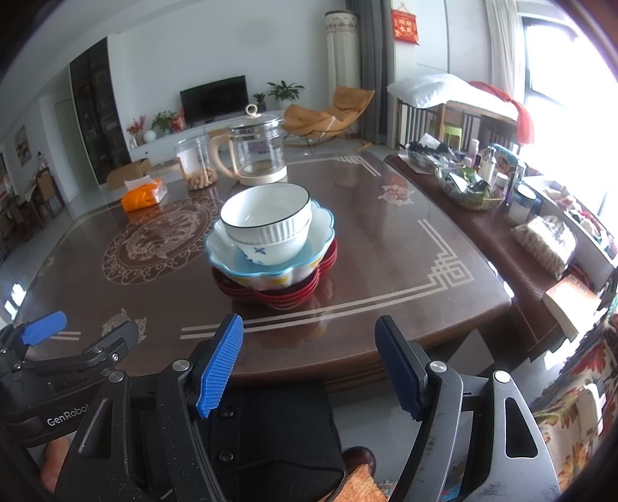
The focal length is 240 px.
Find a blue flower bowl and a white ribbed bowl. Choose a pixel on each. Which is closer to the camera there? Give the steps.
Blue flower bowl: at (267, 251), depth: about 26.8 cm
White ribbed bowl: at (267, 216), depth: about 31.3 cm
Comparison: 26.8 < 31.3
Closer: blue flower bowl
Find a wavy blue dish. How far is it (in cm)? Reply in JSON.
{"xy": [320, 231], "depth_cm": 30.1}
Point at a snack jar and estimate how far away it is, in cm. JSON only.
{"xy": [194, 164], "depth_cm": 61.2}
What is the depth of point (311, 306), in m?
0.323
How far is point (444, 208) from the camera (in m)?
0.606
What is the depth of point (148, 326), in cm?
30.4
